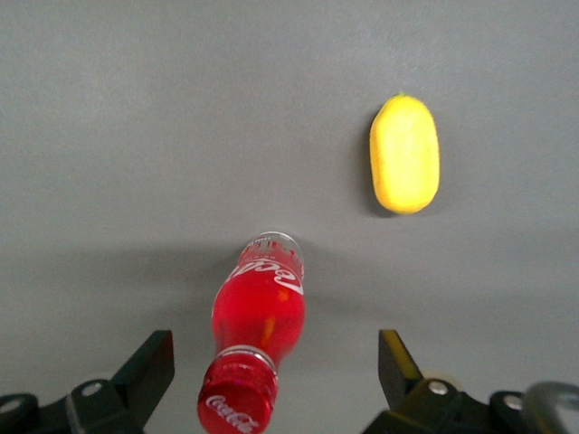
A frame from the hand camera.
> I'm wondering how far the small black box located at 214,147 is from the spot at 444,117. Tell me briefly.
I can't tell, because I don't see any small black box.
